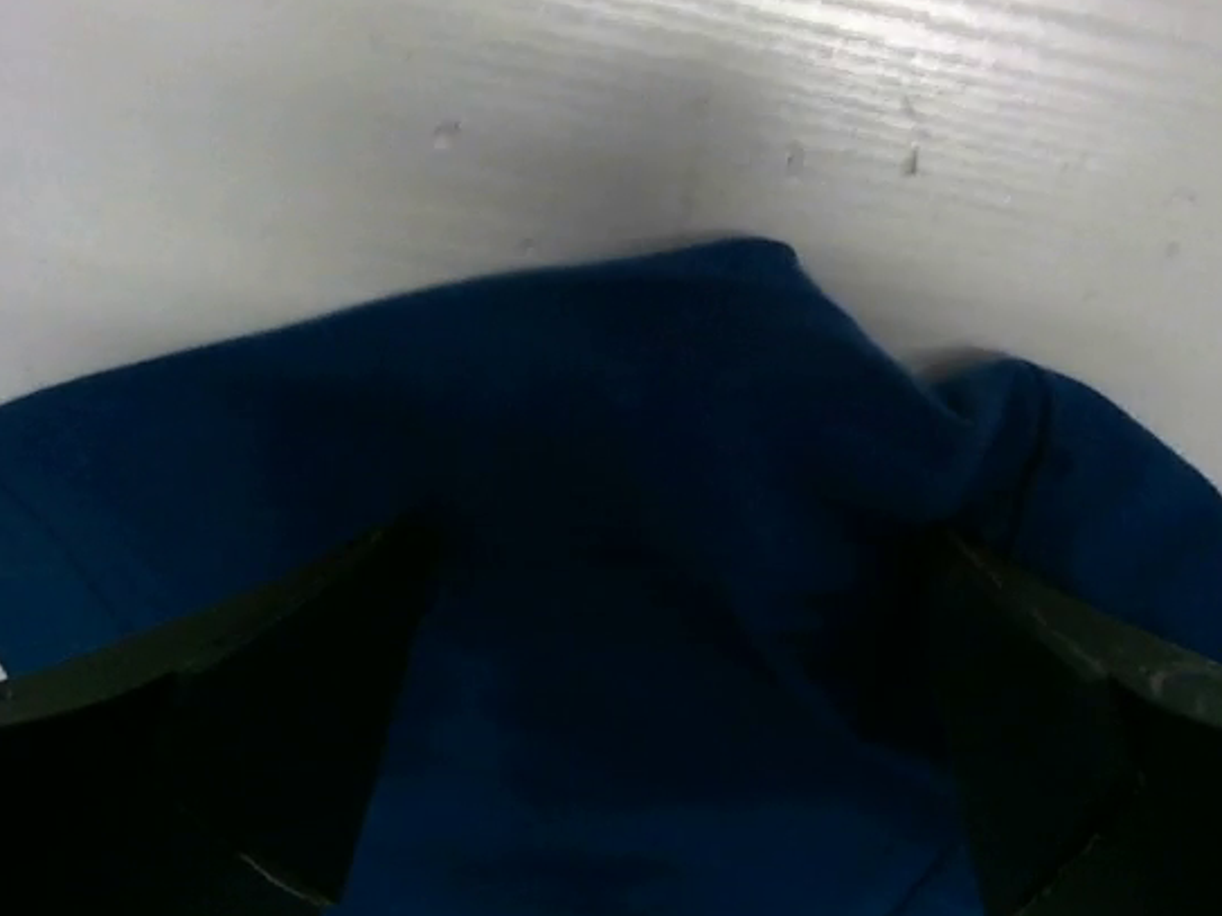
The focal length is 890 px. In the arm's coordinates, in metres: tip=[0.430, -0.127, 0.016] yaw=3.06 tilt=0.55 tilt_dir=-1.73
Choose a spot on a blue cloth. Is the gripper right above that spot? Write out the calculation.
Blue cloth: pixel (660, 768)
Where the gripper would land: (664, 544)
Gap right in the picture ≈ -0.001 m
Gap up in the picture ≈ -0.040 m
Picture right, in the arm's axes = (cos(yaw), sin(yaw)) = (cos(3.06), sin(3.06)) = (-0.997, 0.082)
Picture up, in the arm's axes = (-sin(yaw), cos(yaw)) = (-0.082, -0.997)
Move = gap right × picture right + gap up × picture up = -0.001 × (-0.997, 0.082) + (-0.040) × (-0.082, -0.997) = (0.004, 0.040) m
New position = tip + move = (0.430, -0.127) + (0.004, 0.040) = (0.434, -0.087) m
Length of the move = √(0.004² + 0.040²) = 0.040 m
Lined up (within 0.02 m)? 0.040 ≥ 0.02, so no
